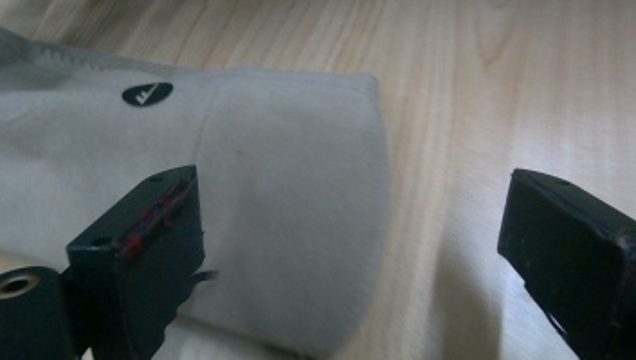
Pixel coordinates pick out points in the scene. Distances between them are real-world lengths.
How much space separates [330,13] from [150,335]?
0.148 meters

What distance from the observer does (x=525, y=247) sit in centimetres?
8.8

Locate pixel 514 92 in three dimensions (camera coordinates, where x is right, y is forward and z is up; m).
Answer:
(0.072, 0.142, 0.032)

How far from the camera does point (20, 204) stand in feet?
0.424

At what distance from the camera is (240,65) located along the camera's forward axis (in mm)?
164

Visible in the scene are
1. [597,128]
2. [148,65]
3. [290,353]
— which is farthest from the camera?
[148,65]

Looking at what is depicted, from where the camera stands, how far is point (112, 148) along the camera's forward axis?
0.134 m

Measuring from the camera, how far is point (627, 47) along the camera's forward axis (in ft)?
0.476

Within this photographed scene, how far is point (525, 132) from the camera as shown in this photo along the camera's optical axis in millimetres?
135

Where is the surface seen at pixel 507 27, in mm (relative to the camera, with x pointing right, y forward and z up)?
(76, 156, 61)

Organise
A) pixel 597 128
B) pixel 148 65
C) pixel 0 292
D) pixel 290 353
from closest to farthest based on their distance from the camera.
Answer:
1. pixel 0 292
2. pixel 290 353
3. pixel 597 128
4. pixel 148 65

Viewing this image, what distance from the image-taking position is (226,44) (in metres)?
0.171

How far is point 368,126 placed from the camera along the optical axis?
138mm

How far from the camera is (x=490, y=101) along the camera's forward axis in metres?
0.142

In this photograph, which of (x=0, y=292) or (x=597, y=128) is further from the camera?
(x=597, y=128)

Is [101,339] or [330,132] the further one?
[330,132]

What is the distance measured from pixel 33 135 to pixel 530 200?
16.2 cm

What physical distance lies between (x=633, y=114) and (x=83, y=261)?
166mm

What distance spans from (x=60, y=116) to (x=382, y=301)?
5.16 inches

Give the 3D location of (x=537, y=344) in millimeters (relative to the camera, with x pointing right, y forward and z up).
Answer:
(60, 106, -45)

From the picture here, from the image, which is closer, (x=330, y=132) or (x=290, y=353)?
(x=290, y=353)

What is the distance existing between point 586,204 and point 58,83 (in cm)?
18.9
